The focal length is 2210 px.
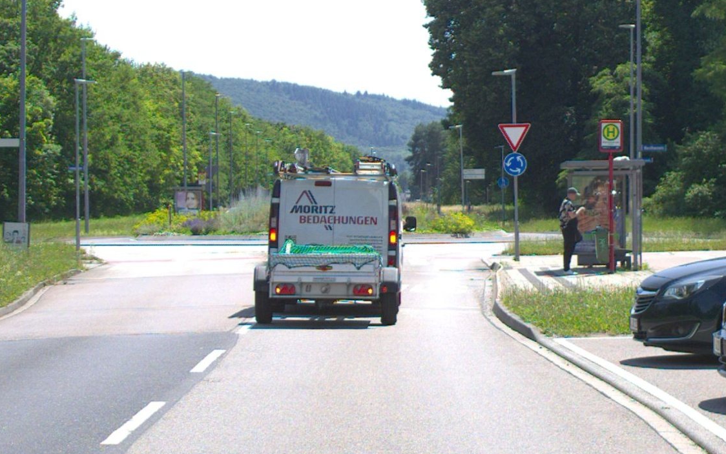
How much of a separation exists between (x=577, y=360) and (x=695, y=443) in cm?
751

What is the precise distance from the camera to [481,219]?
260ft

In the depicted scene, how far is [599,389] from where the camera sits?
60.0 ft

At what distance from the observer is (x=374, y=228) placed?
30395mm

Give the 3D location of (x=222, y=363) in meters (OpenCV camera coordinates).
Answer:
(-1.37, 1.32, 21.58)

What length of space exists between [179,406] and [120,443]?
8.83 feet

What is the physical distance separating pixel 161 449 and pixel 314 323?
1530 centimetres

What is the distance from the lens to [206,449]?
1394cm

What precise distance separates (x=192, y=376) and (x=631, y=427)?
233 inches

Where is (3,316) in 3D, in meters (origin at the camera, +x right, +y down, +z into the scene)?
(-5.14, 1.26, 31.72)

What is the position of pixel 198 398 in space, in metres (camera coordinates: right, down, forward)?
(-1.31, 1.36, 17.62)

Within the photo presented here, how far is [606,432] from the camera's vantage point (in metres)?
14.8

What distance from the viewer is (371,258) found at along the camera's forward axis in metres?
26.8

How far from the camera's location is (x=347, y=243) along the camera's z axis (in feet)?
99.6

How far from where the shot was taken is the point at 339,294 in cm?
2694

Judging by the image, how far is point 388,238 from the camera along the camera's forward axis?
99.8 feet
